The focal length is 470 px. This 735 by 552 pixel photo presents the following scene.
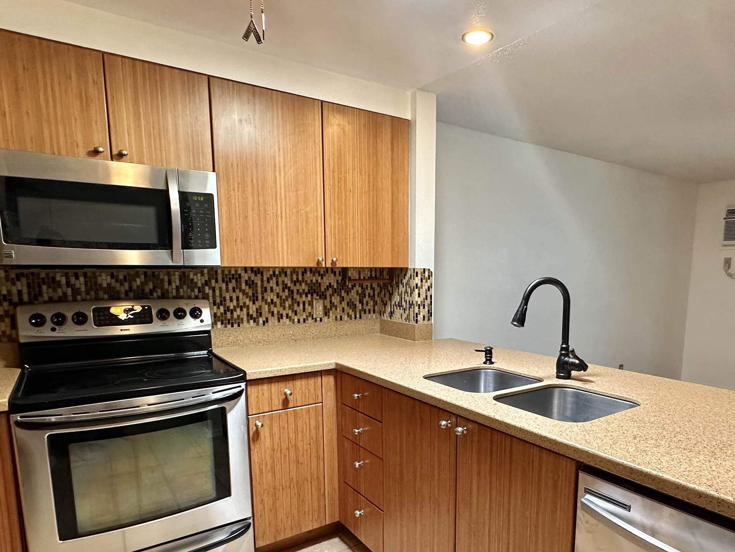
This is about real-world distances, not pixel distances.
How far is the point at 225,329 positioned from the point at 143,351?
0.42 meters

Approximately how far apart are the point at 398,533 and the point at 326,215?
1.56 meters

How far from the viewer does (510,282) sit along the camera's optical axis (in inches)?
147

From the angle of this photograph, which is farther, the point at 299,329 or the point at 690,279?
the point at 690,279

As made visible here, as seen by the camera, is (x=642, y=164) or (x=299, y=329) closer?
(x=299, y=329)

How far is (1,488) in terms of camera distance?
1.61 meters

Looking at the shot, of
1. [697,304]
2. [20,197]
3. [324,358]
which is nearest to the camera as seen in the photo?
[20,197]

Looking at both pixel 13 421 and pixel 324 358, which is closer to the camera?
pixel 13 421

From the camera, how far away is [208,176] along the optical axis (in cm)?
217

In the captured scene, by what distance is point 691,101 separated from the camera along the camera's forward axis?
275cm

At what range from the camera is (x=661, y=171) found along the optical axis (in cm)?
471

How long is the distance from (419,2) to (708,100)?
6.61 ft

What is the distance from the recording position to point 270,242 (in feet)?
7.78

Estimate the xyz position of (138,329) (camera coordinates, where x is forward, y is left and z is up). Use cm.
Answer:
(221, 100, -26)

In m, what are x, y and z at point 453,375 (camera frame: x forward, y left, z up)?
(1.93, -0.37, -0.43)

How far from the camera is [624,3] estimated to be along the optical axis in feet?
5.85

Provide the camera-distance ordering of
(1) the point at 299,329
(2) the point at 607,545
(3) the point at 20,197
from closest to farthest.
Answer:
(2) the point at 607,545 < (3) the point at 20,197 < (1) the point at 299,329

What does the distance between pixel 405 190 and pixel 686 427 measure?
195 centimetres

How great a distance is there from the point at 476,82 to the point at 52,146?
1931 millimetres

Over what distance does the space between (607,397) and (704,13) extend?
4.95ft

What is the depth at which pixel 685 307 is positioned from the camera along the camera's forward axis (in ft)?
17.5

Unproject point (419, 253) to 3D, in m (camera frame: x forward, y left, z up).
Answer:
(2.77, -0.32, 0.11)

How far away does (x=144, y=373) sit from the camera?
1982 millimetres
